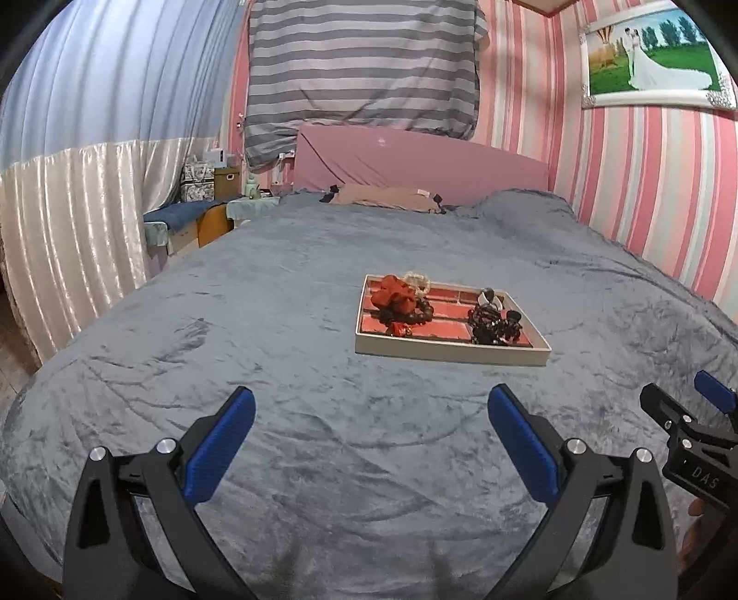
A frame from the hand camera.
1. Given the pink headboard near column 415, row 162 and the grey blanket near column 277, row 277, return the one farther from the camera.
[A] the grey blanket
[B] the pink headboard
B
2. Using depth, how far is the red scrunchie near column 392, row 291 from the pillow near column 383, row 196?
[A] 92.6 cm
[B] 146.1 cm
B
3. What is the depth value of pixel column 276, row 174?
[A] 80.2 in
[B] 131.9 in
A
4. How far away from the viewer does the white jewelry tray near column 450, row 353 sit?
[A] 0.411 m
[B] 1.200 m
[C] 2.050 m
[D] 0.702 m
A
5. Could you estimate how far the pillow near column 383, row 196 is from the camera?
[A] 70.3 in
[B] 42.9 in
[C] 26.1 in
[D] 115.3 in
A
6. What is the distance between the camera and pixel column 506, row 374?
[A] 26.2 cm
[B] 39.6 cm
B
